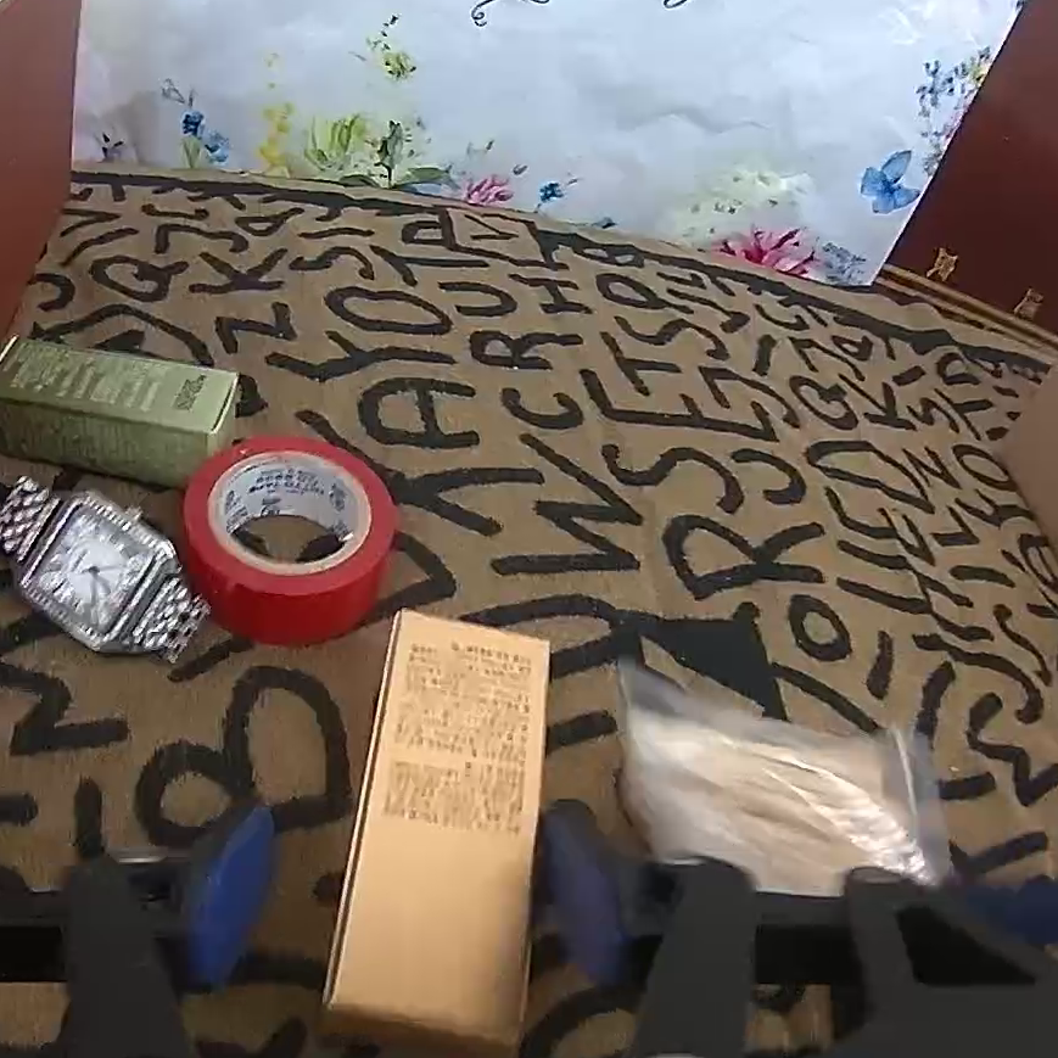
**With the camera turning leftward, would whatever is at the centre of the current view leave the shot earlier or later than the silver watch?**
Earlier

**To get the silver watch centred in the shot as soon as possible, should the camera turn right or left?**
Left

